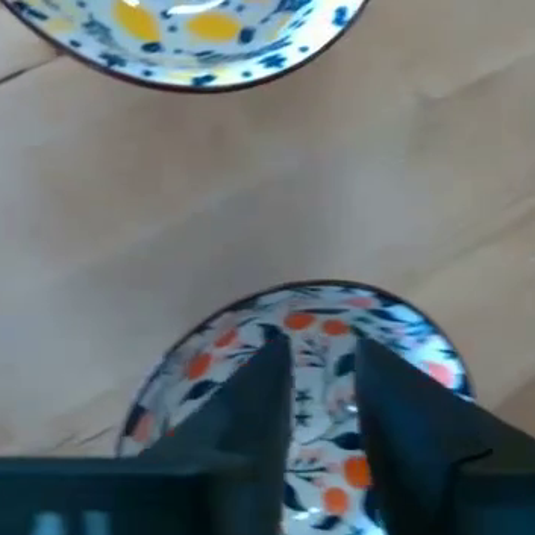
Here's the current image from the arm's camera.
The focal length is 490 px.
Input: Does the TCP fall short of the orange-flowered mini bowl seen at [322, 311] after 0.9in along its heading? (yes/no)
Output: yes
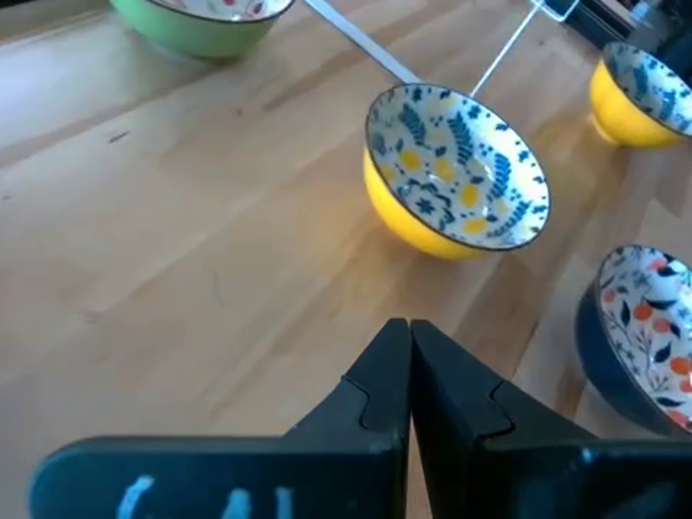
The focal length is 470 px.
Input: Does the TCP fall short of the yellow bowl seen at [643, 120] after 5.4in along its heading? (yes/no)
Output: yes
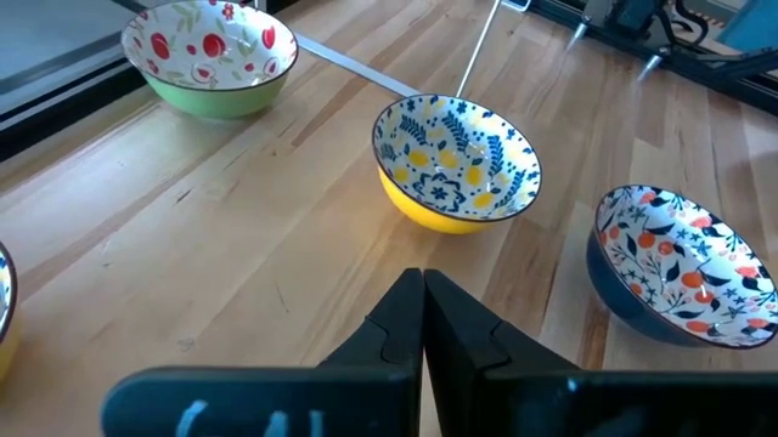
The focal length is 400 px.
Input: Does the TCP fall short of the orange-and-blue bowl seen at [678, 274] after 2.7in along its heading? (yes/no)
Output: yes
